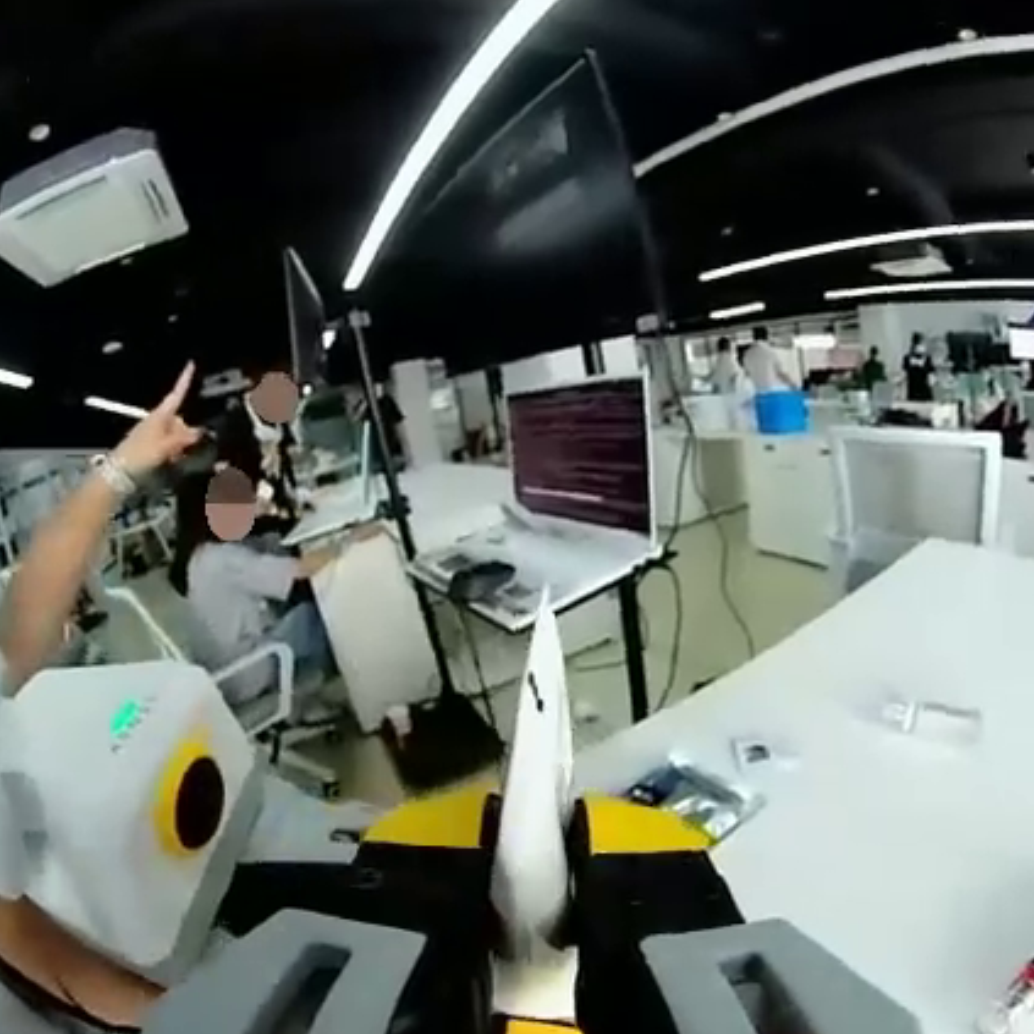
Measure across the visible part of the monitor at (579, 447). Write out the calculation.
True span ≈ 21.2 cm
Endpoints: (576, 383), (583, 523)
Apparent span = sqrt((583 - 576)^2 + (523 - 383)^2) = 140 px
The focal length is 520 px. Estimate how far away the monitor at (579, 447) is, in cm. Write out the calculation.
Distance from the camera = focal length * true span / apparent span = 520 * 21.2 / 140 = 78.7 cm
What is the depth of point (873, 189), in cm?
261.3
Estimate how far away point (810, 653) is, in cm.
60.1
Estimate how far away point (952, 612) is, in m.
0.588
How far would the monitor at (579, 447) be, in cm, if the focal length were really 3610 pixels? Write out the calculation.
Distance from the camera = focal length * true span / apparent span = 3610 * 21.2 / 140 = 546.7 cm
